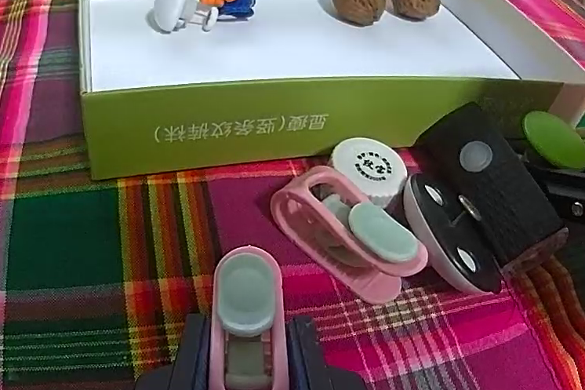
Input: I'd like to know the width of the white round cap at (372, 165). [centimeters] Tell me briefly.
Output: The white round cap at (372, 165): about 2.6 cm.
